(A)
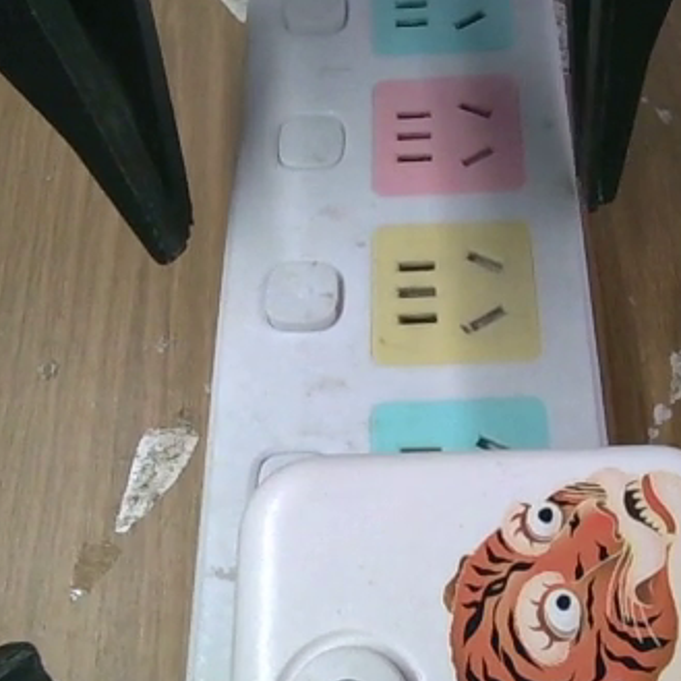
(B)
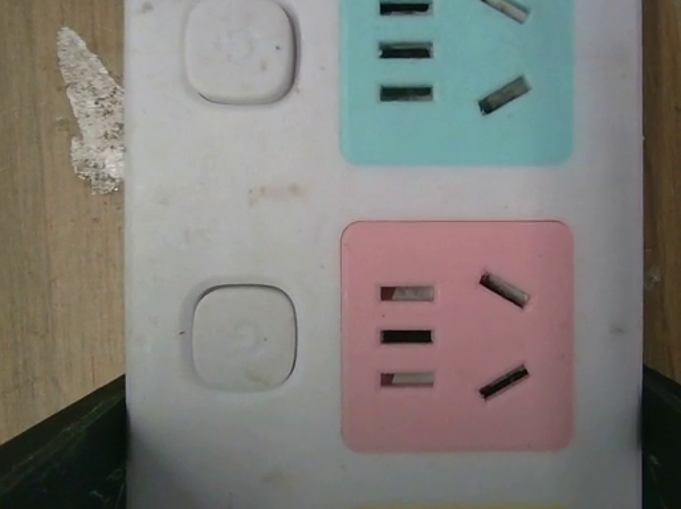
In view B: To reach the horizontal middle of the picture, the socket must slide left.
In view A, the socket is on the right.
